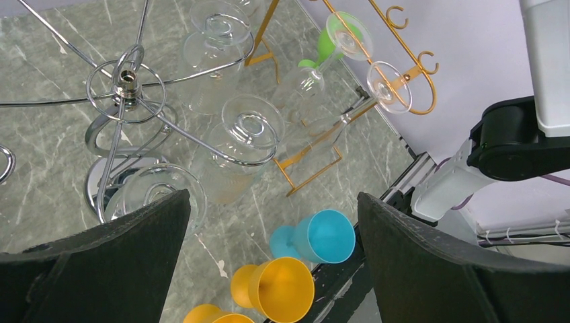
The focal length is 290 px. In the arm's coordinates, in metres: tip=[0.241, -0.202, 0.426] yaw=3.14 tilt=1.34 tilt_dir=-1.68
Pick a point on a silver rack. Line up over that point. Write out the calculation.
Silver rack: at (125, 95)
Where the gripper would land: (180, 264)
Gap right in the image ≈ -0.091 m
Gap up in the image ≈ 0.093 m
Image right, in the arm's axes = (cos(yaw), sin(yaw)) = (cos(3.14), sin(3.14)) = (-1.000, 0.002)
Image up, in the arm's axes = (-sin(yaw), cos(yaw)) = (-0.002, -1.000)
Move = gap right · image right + gap up · image up = -0.091 · (-1.000, 0.002) + 0.093 · (-0.002, -1.000) = (0.091, -0.093) m
Goal = tip + move = (0.241, -0.202) + (0.091, -0.093) = (0.332, -0.295) m
Distance to move = √(0.091² + (-0.093)²) = 0.130 m
Lined up already (within 0.02 m)? 0.130 ≥ 0.02, so no
